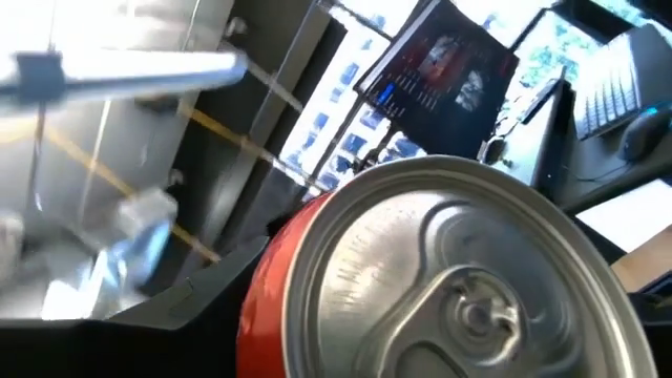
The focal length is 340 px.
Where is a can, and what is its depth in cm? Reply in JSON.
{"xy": [433, 277], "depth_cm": 6.4}
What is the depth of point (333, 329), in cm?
5.9
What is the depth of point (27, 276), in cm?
292.8
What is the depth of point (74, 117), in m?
2.707
